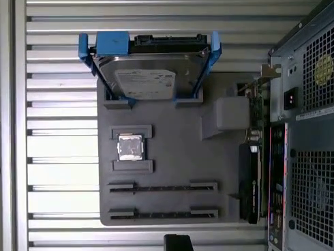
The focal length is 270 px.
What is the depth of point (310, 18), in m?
0.271
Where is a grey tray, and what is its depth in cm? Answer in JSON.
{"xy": [171, 164], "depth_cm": 36.8}
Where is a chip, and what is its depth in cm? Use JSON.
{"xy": [130, 146], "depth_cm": 35.7}
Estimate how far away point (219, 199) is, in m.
0.368
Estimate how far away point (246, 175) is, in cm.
31.0
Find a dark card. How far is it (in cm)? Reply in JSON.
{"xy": [251, 191], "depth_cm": 30.1}
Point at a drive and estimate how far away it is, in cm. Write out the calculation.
Position in the image: (148, 74)
Endpoints: (90, 67), (211, 67)
Size in pixels = 211 - 90 = 121 px
Actual size ≈ 11.1 cm
Distance = focal length * actual size / size in pixels = 270 * 11.1 / 121 = 24.8 cm
